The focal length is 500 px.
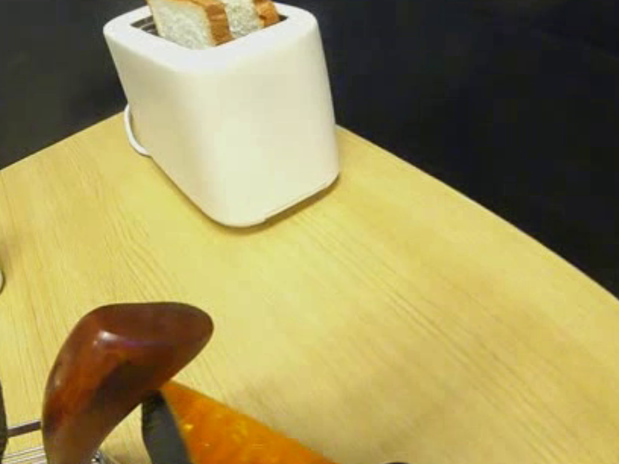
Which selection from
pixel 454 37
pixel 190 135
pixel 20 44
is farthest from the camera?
pixel 454 37

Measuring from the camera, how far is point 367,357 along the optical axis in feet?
0.944

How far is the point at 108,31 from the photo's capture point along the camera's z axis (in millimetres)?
369

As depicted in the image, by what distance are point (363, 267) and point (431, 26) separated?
52.7 centimetres

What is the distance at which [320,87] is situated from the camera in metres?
0.325

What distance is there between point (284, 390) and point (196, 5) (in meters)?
0.269

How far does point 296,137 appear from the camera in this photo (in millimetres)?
335

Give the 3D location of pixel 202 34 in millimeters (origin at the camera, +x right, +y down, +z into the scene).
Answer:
(-61, -144, 289)

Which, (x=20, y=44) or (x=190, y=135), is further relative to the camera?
(x=20, y=44)

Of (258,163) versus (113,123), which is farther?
(113,123)

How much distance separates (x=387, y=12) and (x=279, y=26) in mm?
503

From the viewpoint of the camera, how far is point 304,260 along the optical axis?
356mm

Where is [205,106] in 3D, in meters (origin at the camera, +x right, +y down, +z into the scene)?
(-0.062, -0.087, 0.288)

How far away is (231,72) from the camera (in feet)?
0.902

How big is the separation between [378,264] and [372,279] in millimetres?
15

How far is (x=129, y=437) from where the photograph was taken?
0.815 ft

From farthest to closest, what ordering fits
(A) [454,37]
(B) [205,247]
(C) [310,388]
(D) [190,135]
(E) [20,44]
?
(A) [454,37], (E) [20,44], (B) [205,247], (D) [190,135], (C) [310,388]

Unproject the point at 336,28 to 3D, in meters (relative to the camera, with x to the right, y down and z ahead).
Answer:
(0.071, -0.358, 0.742)

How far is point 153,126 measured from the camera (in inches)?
15.34

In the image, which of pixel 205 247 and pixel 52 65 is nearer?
pixel 205 247

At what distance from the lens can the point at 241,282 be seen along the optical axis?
0.345m

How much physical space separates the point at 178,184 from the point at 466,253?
0.256 metres

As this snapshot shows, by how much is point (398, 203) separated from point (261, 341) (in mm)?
161
